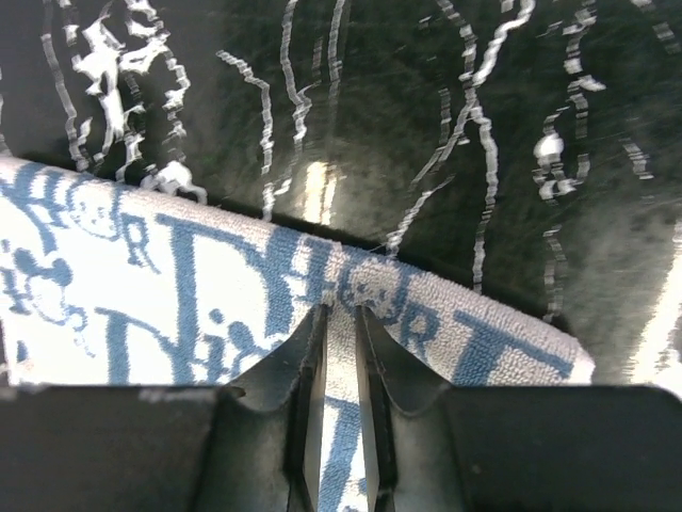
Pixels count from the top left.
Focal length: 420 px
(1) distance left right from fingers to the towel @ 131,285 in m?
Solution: In the left-right direction, the towel is displaced from the claw by 0.088 meters left.
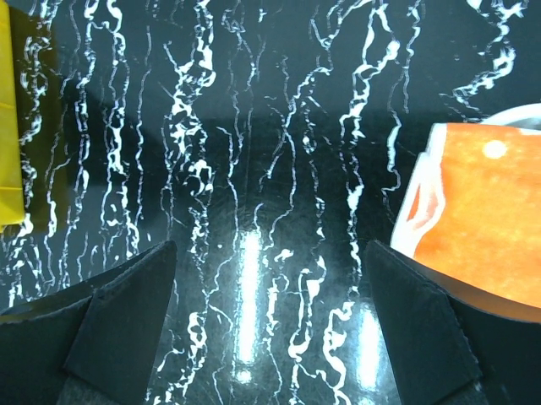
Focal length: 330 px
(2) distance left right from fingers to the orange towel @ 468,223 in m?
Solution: In the left-right direction, the orange towel @ 468,223 is displaced from the claw by 0.137 meters right.
